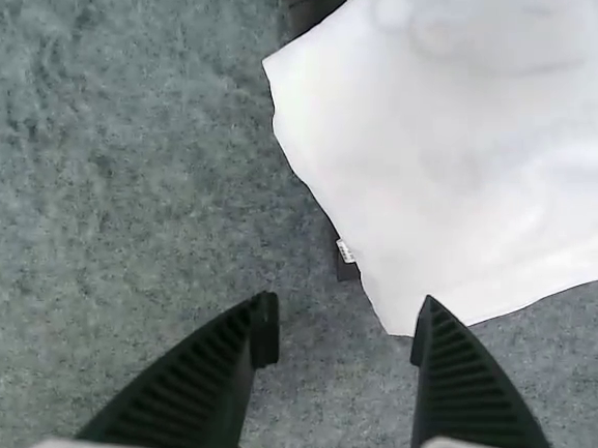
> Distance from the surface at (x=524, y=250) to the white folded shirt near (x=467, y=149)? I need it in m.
0.057 m
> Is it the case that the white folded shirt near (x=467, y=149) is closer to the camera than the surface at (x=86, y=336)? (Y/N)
Y
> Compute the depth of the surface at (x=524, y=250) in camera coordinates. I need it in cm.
22.5 cm
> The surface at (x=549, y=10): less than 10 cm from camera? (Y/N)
N
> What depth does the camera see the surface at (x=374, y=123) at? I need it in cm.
20.8 cm
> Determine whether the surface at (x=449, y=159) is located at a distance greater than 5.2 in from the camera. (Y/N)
Y
